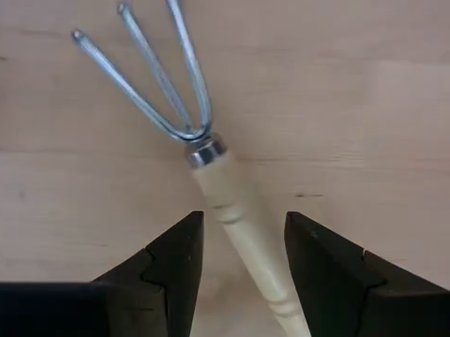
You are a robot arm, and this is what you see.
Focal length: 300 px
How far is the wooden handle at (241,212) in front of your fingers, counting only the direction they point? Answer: Approx. 0.010 m
